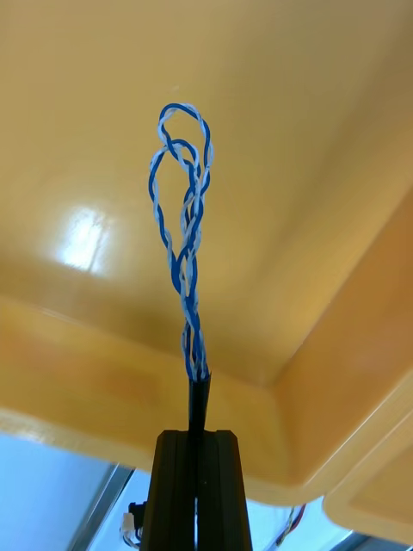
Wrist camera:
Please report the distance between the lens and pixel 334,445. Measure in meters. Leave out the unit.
0.163
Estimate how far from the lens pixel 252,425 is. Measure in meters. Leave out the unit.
0.195
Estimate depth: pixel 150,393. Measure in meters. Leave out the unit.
0.183
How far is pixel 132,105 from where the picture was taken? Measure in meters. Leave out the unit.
0.151
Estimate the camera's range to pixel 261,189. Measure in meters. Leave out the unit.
0.168
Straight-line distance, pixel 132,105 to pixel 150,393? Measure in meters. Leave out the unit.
0.144
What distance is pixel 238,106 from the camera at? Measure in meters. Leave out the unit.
0.151
